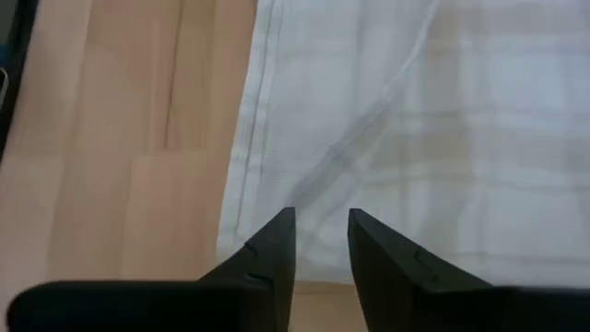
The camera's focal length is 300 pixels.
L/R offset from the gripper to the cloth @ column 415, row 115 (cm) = right: 5
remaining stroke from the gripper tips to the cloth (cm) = 7
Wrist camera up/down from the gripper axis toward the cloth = up
